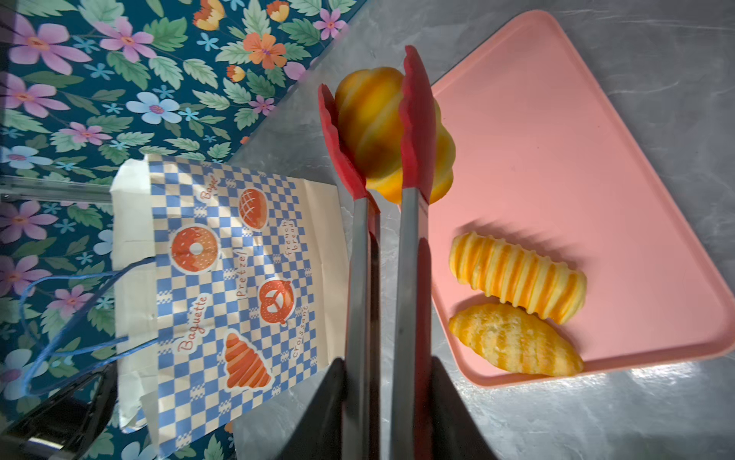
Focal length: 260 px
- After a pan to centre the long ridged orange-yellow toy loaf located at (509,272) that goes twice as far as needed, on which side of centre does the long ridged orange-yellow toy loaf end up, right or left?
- left
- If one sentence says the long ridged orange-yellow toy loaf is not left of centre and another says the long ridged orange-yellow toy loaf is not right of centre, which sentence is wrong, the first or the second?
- the second
